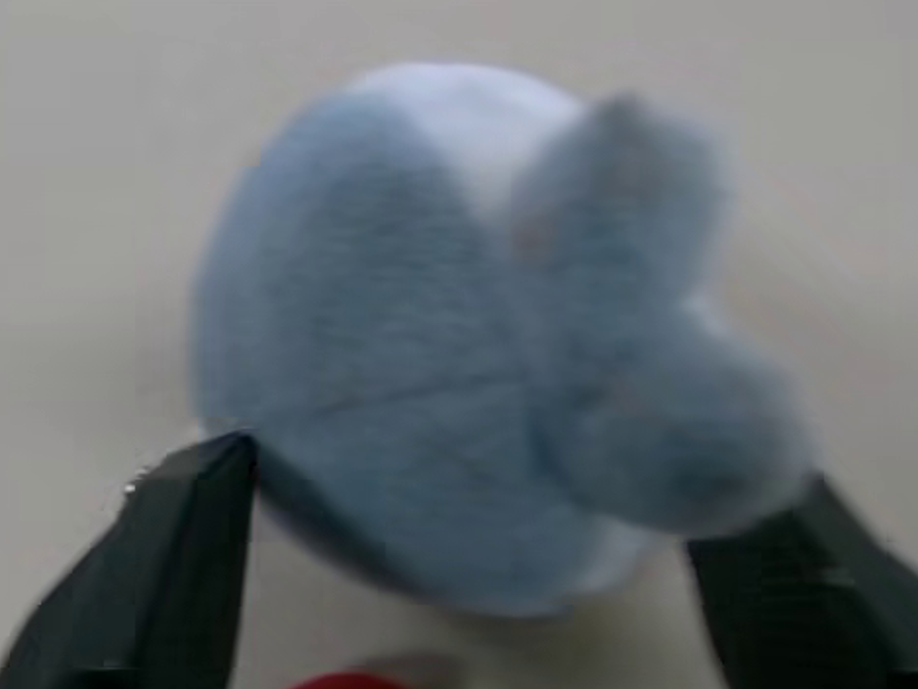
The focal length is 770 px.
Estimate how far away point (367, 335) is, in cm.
8.7
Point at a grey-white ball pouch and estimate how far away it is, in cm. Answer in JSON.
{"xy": [472, 337], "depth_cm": 8.0}
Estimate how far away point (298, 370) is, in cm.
9.3
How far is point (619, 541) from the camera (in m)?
0.082
